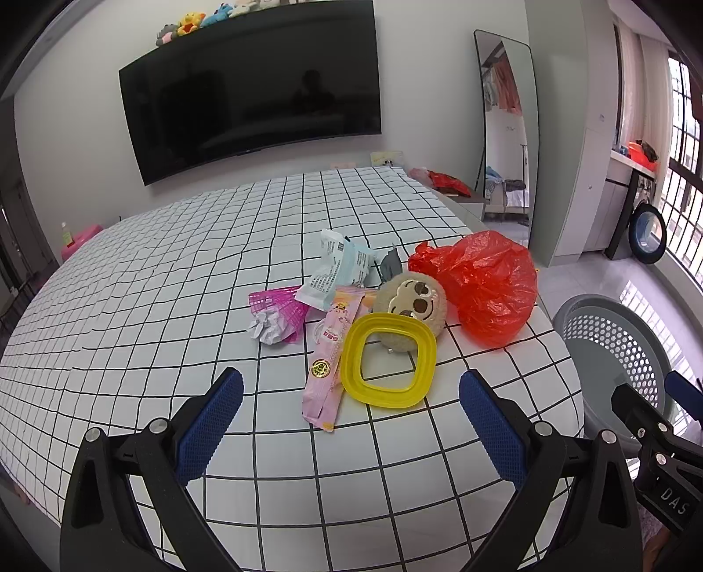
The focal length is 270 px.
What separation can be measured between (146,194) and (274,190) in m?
1.330

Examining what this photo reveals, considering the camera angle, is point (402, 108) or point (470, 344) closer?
point (470, 344)

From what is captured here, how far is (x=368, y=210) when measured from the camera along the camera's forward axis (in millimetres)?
463

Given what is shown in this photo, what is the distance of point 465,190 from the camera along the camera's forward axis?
4.386 ft

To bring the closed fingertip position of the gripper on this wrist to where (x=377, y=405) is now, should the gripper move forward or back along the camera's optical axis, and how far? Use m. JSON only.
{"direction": "forward", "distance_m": 0.063}

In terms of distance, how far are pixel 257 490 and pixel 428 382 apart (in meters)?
0.156

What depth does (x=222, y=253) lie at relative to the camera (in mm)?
391

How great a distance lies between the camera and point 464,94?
1.102m

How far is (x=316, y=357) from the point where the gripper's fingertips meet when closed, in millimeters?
85

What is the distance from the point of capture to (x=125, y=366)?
0.764 ft

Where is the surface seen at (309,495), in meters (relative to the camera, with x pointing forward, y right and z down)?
(0.150, -0.030, 0.141)

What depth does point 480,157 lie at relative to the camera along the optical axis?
1.360 metres

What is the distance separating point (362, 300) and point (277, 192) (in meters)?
0.448

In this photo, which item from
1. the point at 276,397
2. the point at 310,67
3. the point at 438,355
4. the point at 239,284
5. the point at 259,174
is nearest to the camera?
the point at 276,397

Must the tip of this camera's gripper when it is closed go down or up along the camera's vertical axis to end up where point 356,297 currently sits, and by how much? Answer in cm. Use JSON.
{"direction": "up", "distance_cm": 3.2}

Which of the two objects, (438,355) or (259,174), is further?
(259,174)

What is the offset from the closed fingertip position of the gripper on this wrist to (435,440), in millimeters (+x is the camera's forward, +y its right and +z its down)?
(45, 63, 75)

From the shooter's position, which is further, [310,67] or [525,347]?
[310,67]

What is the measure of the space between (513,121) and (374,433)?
5.540 feet

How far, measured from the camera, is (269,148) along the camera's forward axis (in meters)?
1.245

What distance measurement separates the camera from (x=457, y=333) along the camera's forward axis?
0.248m

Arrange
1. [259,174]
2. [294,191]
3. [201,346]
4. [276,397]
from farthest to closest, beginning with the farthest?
[259,174], [294,191], [201,346], [276,397]

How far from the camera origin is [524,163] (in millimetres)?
1244

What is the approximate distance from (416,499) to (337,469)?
62mm

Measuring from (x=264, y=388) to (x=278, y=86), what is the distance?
4.480 ft

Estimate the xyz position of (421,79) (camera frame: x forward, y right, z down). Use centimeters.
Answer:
(105.4, 36.8, -113.1)

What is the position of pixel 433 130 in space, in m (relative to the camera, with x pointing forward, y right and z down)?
(1.257, 0.458, -0.915)
